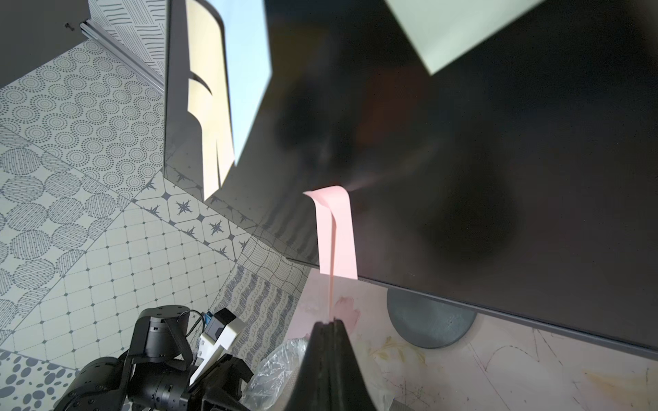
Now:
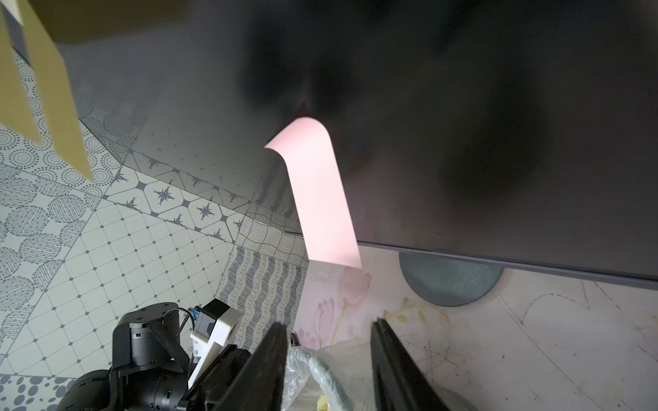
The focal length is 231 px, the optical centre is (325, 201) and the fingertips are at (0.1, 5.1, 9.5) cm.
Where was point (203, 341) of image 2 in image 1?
[209, 343]
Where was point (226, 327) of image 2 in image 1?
[232, 334]
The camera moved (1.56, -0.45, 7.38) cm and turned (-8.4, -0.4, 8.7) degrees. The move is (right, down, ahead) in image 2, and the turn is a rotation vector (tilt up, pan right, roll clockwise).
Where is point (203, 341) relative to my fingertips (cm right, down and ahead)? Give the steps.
Match in image 1: (209, 343)
Lens distortion: small
With the camera's turn undone = (209, 343) rotated by (8.4, 0.4, -8.7) degrees = (238, 314)
Parallax in x = 238 - 203 = 35 px
Pixels from centre = 238 - 325 = -87 px
Depth = (focal length * move right - pixels from centre * move ahead) / parallax = (231 * 1.56 - (-87) * 7.38) / 35 = (360.36 - (-642.06)) / 35 = 1002.42 / 35 = 28.6 cm
Right of the camera ≈ -15.2 cm
Down from the camera ≈ 16.3 cm
From the fingertips = (right, down, depth) - fingertips = (-15.2, 16.3, 28.6) - (0.1, 5.1, 9.5) = (-15.3, 11.2, 19.1) cm
Would closing now pinch that exact spot? no
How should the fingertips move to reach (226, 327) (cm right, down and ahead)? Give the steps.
Match in image 1: (232, 334)
Lens distortion: small
With the camera's turn undone = (232, 334) rotated by (8.4, 0.4, -8.7) degrees = (258, 303)
Parallax in x = 258 - 226 = 32 px
Pixels from centre = 258 - 325 = -67 px
Depth = (focal length * move right - pixels from centre * move ahead) / parallax = (231 * 1.56 - (-67) * 7.38) / 32 = (360.36 - (-494.46)) / 32 = 854.82 / 32 = 26.7 cm
Right of the camera ≈ -11.5 cm
Down from the camera ≈ 13.7 cm
From the fingertips = (right, down, depth) - fingertips = (-11.5, 13.7, 26.7) - (0.1, 5.1, 9.5) = (-11.6, 8.6, 17.2) cm
Would closing now pinch that exact spot? no
